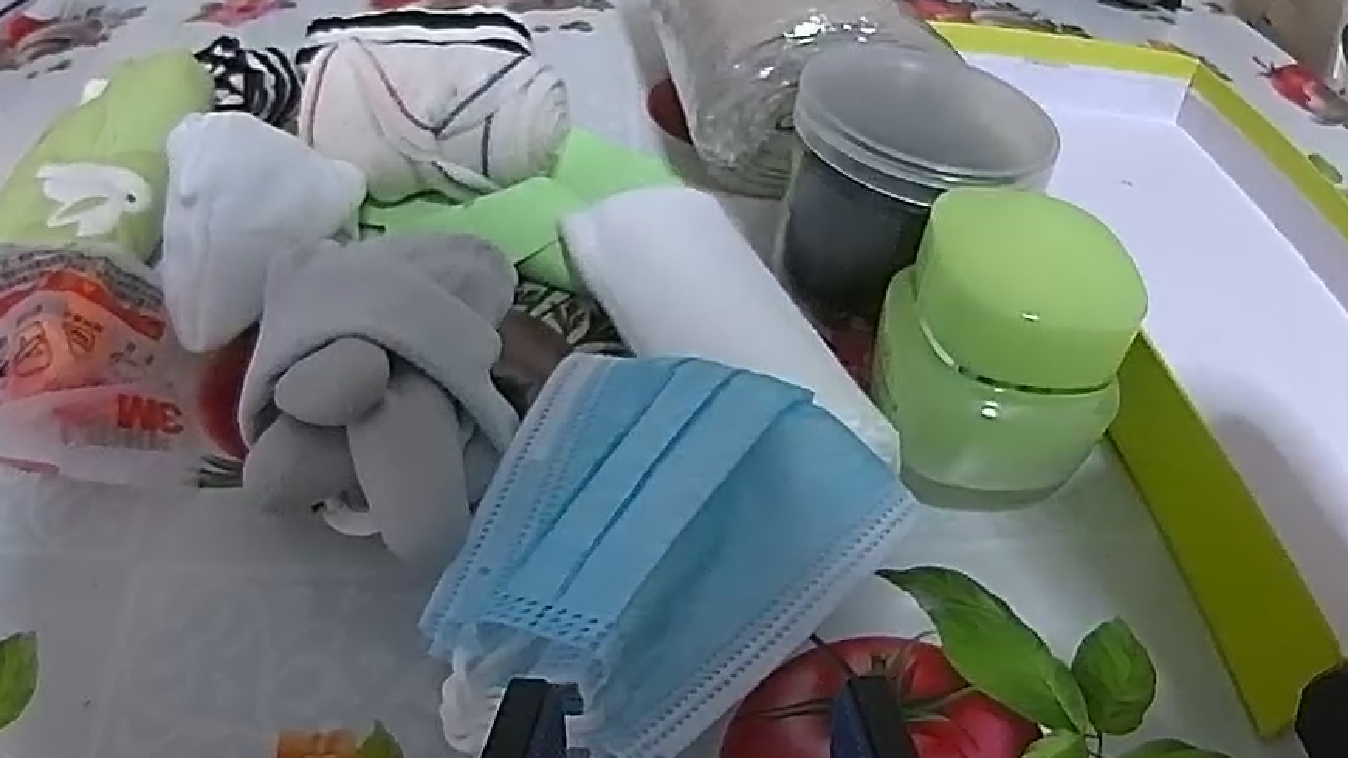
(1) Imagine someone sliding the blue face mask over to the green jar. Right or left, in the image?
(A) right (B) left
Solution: A
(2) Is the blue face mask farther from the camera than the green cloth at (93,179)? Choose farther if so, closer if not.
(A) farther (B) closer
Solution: B
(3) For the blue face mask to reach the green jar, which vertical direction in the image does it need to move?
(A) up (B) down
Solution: A
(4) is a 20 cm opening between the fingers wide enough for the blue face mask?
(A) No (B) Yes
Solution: B
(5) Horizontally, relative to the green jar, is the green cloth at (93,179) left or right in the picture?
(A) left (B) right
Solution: A
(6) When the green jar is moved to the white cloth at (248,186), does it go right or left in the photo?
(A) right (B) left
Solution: B
